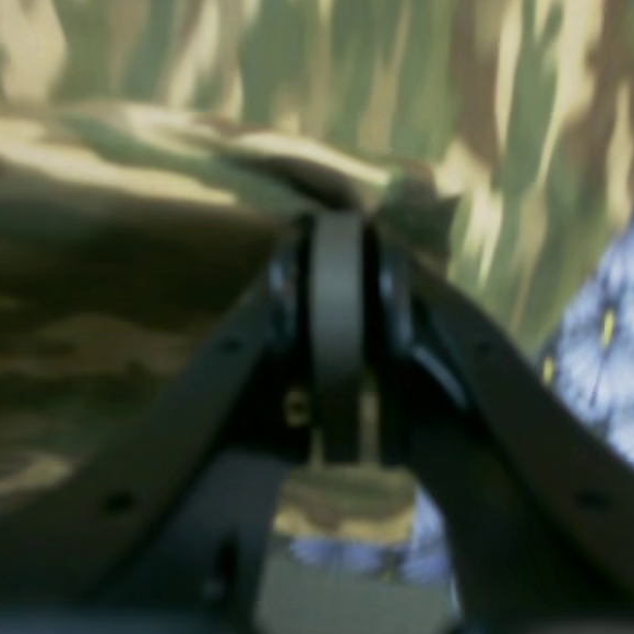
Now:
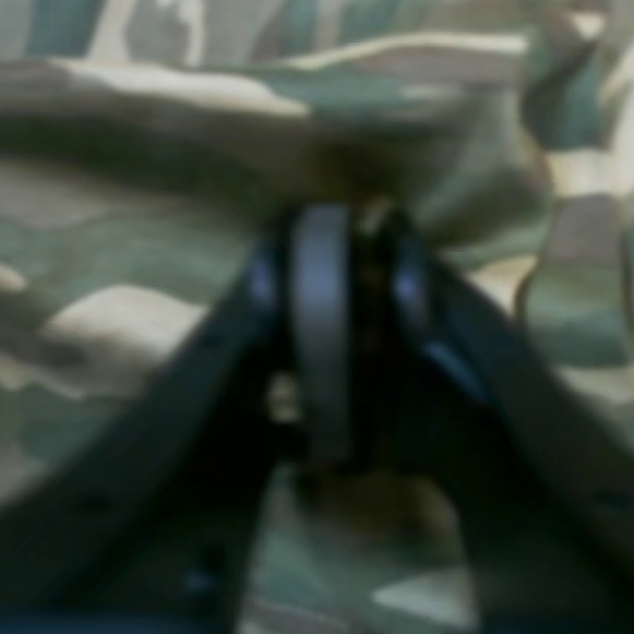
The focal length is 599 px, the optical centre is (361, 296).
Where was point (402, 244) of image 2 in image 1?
on the gripper
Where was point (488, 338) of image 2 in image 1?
on the gripper
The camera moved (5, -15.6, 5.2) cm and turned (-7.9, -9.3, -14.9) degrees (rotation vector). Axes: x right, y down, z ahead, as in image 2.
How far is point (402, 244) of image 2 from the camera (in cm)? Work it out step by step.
Same point in image 1: it moves with the camera, so can't triangulate
Estimated depth ≈ 9.8 cm
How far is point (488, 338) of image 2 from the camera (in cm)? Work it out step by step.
Same point in image 1: it moves with the camera, so can't triangulate
Estimated depth ≈ 8.2 cm
